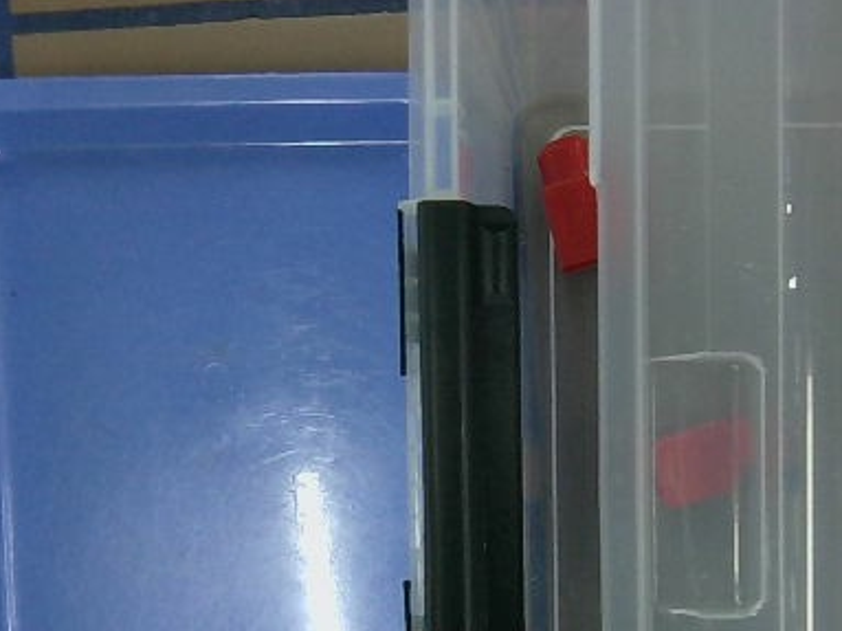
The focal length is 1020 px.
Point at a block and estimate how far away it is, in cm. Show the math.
Pixel: (568, 201)
Opposite edges: (559, 134), (580, 271)
Apparent size = sqrt((580 - 559)^2 + (271 - 134)^2) = 139 px
Real size ≈ 6.2 cm
Distance from the camera = focal length * real size / apparent size = 1020 * 6.2 / 139 = 45.5 cm
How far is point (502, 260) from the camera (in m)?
0.327
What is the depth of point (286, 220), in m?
0.490
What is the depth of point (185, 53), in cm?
48.7
